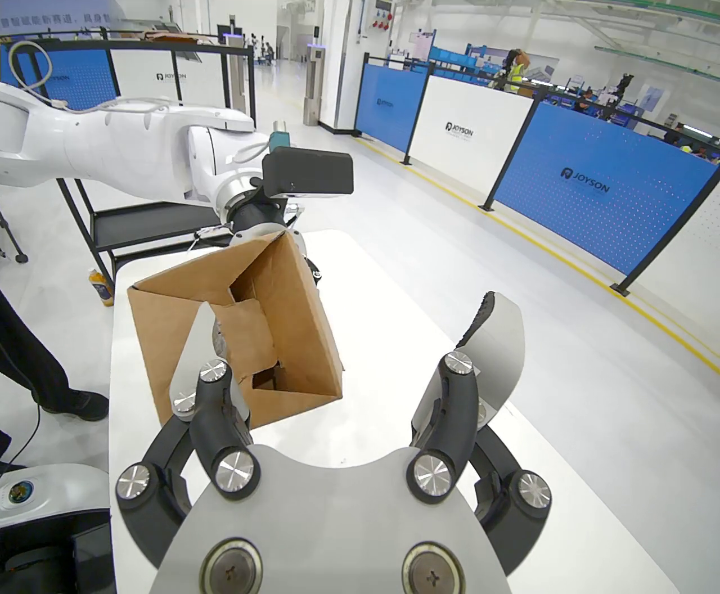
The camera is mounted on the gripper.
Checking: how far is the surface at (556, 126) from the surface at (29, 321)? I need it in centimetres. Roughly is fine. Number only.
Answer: 377
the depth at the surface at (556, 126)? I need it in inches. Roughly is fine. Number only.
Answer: 82
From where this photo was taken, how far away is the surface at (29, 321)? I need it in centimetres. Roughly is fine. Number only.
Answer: 122
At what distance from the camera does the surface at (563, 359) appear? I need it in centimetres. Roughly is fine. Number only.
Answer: 142
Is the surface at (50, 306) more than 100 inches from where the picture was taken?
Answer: nope
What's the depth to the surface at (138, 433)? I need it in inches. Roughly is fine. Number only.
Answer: 15
